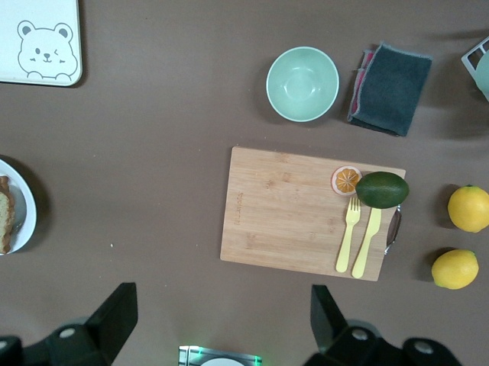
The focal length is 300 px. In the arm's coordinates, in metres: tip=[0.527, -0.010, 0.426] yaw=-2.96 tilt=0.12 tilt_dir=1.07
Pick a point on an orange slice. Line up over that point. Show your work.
Orange slice: at (347, 175)
Going straight down, the gripper lands at: (254, 171)
Offset right in the picture ≈ 0.174 m
Offset up in the picture ≈ -0.006 m
Picture right, in the arm's axes = (cos(yaw), sin(yaw)) = (cos(-2.96), sin(-2.96)) = (-0.984, -0.181)
Picture up, in the arm's axes = (-sin(yaw), cos(yaw)) = (0.181, -0.984)
Move = offset right * picture right + offset up * picture up = 0.174 * (-0.984, -0.181) + (-0.006) * (0.181, -0.984) = (-0.172, -0.026) m
New position = tip + move = (0.527, -0.010) + (-0.172, -0.026) = (0.355, -0.036) m
Length of the move = sqrt((-0.172)^2 + (-0.026)^2) = 0.174 m
Lined up before the move (within 0.02 m)? 0.174 >= 0.02, so no
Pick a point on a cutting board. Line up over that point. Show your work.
Cutting board: at (284, 213)
Going straight down, the gripper lands at: (254, 171)
Offset right in the picture ≈ 0.059 m
Offset up in the picture ≈ -0.084 m
Picture right, in the arm's axes = (cos(yaw), sin(yaw)) = (cos(-2.96), sin(-2.96)) = (-0.984, -0.181)
Picture up, in the arm's axes = (-sin(yaw), cos(yaw)) = (0.181, -0.984)
Move = offset right * picture right + offset up * picture up = 0.059 * (-0.984, -0.181) + (-0.084) * (0.181, -0.984) = (-0.073, 0.072) m
New position = tip + move = (0.527, -0.010) + (-0.073, 0.072) = (0.454, 0.062) m
Length of the move = sqrt((-0.073)^2 + 0.072^2) = 0.103 m
Lined up before the move (within 0.02 m)? 0.103 >= 0.02, so no
